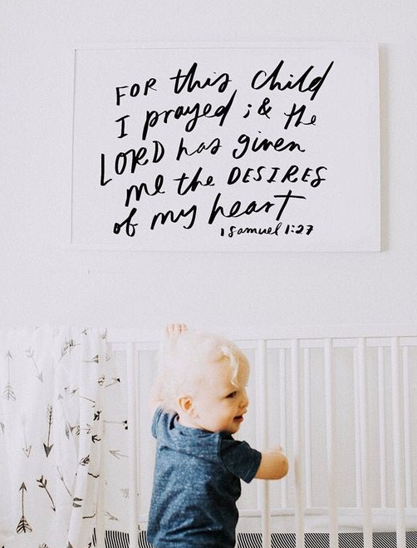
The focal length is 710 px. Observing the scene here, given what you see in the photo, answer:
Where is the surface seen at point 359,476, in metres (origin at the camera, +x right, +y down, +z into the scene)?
(0.43, 0.58, 1.99)

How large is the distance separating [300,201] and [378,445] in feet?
2.48

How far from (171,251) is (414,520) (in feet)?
3.32

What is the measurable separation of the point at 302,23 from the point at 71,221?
0.91 m

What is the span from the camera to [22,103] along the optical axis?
2.20m

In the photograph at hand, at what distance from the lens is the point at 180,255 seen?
2.15 m

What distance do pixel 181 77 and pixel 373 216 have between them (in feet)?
2.32

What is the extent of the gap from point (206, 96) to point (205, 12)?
254 mm

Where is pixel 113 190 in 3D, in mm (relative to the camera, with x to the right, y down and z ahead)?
(-285, -248, 2161)

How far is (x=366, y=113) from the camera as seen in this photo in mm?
2157

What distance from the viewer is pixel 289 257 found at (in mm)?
2138

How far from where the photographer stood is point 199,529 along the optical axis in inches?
47.8

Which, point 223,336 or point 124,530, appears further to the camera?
point 124,530

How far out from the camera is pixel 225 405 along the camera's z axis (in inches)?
48.0

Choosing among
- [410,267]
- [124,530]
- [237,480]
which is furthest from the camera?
[410,267]

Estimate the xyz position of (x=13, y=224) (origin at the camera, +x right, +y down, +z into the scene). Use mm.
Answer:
(-589, -150, 2177)

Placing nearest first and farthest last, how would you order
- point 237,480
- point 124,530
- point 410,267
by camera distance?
point 237,480, point 124,530, point 410,267

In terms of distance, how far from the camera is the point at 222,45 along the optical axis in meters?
2.17

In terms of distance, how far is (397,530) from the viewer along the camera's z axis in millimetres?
1375

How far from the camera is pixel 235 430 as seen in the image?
4.15ft

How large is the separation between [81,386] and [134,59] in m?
1.16

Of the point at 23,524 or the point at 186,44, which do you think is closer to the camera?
the point at 23,524

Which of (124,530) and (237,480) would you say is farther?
(124,530)
